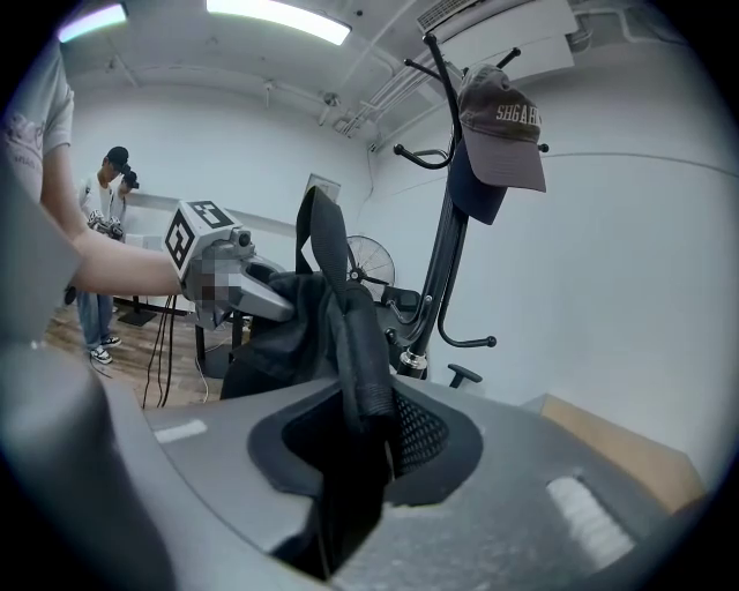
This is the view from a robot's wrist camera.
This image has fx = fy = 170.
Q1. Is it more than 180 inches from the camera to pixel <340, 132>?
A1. No

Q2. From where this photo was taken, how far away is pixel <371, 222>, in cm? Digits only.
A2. 227.5

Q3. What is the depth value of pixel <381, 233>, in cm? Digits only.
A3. 204.1

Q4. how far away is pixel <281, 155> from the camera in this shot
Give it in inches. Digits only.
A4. 68.3

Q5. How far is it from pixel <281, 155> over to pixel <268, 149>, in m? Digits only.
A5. 0.181

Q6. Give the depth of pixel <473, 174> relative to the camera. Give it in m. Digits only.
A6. 0.223

